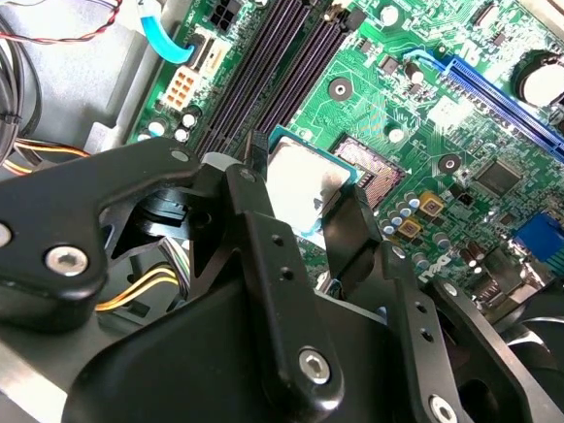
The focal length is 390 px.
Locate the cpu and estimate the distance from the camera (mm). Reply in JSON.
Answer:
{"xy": [299, 170], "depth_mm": 147}

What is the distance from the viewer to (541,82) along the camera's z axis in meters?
0.18

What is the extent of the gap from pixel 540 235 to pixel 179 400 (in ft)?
0.76

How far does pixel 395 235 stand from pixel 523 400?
15.2cm

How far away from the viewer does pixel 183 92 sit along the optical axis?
182mm

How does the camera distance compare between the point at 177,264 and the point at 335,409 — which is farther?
the point at 177,264

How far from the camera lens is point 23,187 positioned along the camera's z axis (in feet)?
0.23

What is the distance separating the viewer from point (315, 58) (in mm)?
178

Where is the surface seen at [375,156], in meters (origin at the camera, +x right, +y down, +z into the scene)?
(0.050, -0.030, 0.207)

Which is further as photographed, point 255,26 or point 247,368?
point 255,26

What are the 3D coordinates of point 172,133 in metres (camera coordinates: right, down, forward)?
(-0.058, -0.041, 0.202)

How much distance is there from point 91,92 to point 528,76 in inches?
8.81

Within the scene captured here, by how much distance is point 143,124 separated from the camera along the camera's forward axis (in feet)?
0.67

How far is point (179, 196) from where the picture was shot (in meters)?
0.10

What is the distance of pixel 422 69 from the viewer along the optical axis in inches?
7.24

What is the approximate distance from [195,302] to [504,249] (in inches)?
8.88

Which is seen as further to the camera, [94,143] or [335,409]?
[94,143]

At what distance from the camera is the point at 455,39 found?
0.18 m
